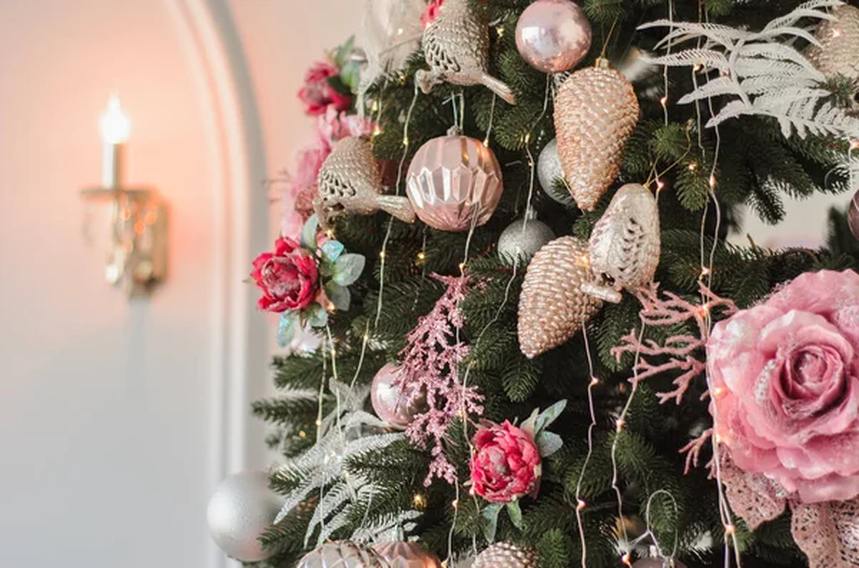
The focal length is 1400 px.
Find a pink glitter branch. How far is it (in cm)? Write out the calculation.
Pixel: (438, 376)
Edge pixels: (428, 484), (443, 276)
Span in pixels = √((443 − 428)² + (484 − 276)²) = 209 px
Real span ≈ 17.8 cm
Depth = focal length × real span / span in pixels = 1400 × 17.8 / 209 = 119.2 cm
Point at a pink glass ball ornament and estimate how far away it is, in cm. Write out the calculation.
Pixel: (454, 183)
Edge pixels: (454, 133), (454, 231)
Span in pixels = 231 − 133 = 98 px
Real span ≈ 8.3 cm
Depth = focal length × real span / span in pixels = 1400 × 8.3 / 98 = 118.6 cm
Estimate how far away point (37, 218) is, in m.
1.983
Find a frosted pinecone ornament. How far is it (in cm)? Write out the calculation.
Pixel: (593, 129)
Edge pixels: (584, 209), (602, 59)
Span in pixels = √((602 − 584)² + (209 − 59)²) = 151 px
Real span ≈ 12.4 cm
Depth = focal length × real span / span in pixels = 1400 × 12.4 / 151 = 115.0 cm
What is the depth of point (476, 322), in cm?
117.9
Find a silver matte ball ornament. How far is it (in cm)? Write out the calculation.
Pixel: (242, 515)
Edge pixels: (236, 558), (248, 471)
Span in pixels = √((248 − 236)² + (558 − 471)²) = 88 px
Real span ≈ 9.1 cm
Depth = focal length × real span / span in pixels = 1400 × 9.1 / 88 = 144.8 cm
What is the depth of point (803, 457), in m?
0.992
